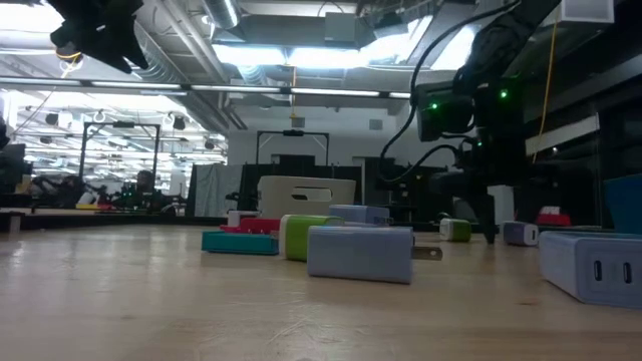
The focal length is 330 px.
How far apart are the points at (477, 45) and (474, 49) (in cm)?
0.6
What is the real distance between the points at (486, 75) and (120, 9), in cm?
48.8
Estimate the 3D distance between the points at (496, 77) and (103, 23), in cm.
52.9
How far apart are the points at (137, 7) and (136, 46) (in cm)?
7.3
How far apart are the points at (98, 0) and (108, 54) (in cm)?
8.5
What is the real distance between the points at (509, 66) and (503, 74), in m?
0.021
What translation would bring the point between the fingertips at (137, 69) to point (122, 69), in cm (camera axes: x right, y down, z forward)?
-2.5, 0.0, 0.0
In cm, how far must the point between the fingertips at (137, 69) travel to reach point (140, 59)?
3.3
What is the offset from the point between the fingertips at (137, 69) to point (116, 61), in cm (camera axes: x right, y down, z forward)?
-3.1, -1.1, -0.6
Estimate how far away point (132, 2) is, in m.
0.445
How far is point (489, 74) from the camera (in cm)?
42.3
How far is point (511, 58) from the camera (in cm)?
40.7
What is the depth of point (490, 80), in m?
0.440
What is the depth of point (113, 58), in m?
0.535
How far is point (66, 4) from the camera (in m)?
0.446
